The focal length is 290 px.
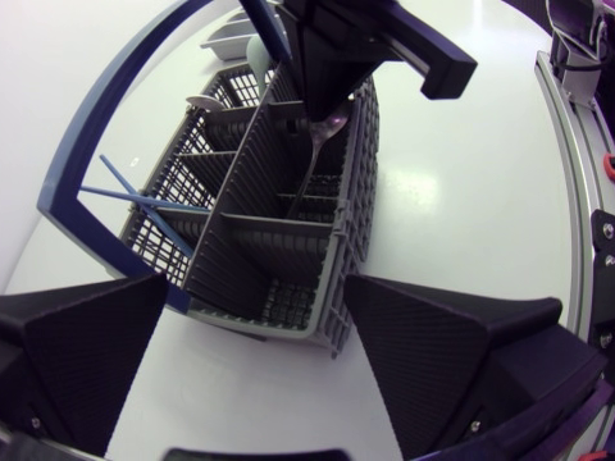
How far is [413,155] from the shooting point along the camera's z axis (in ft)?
0.943

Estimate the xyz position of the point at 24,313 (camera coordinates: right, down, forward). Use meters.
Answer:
(-0.052, 0.018, 0.034)

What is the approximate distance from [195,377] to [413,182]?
279 mm

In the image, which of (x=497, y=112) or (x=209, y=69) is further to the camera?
(x=209, y=69)

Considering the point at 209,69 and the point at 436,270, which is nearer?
the point at 436,270

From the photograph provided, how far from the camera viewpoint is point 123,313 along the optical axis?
6.6 centimetres

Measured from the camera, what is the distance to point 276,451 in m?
0.188

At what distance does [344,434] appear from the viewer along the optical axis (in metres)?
0.186

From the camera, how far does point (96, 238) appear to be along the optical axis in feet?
0.291

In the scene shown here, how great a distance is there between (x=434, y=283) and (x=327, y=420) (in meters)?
0.139

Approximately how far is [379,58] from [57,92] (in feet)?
2.319

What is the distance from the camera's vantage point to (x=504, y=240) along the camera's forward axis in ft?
0.729

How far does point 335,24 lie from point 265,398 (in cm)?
26.1

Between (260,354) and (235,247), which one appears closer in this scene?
(235,247)

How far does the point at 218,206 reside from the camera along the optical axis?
17.7 centimetres

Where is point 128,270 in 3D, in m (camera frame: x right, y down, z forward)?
(-0.078, 0.019, 0.110)

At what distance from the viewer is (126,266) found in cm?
10.8
